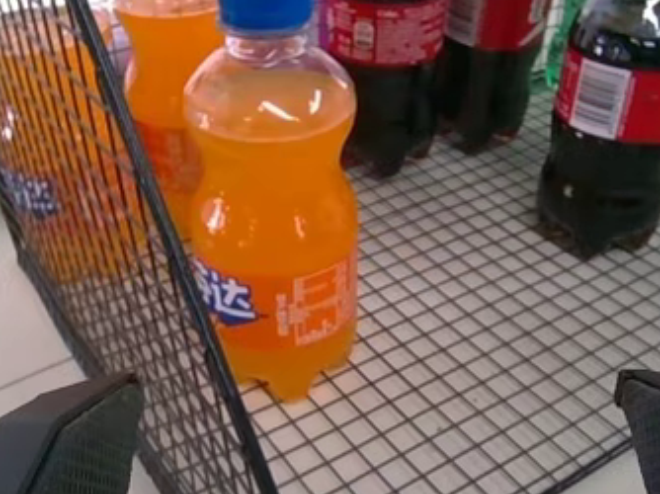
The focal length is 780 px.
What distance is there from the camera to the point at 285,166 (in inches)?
9.73

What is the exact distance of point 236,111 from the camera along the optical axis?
0.795 feet

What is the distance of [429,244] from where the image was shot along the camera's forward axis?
1.286 ft

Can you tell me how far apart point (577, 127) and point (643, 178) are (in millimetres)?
38

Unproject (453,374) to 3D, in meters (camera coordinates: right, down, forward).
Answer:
(0.050, 0.053, 0.314)

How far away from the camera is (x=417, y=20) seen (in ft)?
1.265

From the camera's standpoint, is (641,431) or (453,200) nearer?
(641,431)

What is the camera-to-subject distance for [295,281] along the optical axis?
265 millimetres

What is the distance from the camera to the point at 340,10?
0.386 m

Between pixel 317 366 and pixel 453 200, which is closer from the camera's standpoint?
pixel 317 366

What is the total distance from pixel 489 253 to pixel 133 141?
260 millimetres

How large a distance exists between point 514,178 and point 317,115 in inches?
8.93

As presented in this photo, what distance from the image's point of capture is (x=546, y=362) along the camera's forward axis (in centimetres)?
32.0

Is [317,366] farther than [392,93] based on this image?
No

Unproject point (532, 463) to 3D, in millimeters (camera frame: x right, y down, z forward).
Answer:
(73, 79, 275)

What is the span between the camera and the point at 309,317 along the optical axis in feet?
0.902

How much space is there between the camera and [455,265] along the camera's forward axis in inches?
14.87

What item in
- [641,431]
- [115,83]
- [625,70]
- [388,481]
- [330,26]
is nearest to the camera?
[641,431]

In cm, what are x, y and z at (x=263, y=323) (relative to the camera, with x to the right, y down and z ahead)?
(-2.4, 2.7, 27.1)

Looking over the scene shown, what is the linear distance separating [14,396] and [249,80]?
6.57 inches

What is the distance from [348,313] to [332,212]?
0.045 m

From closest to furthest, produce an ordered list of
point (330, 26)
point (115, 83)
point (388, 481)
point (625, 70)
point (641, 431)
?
point (641, 431), point (115, 83), point (388, 481), point (625, 70), point (330, 26)

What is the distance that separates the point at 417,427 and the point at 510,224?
0.154m
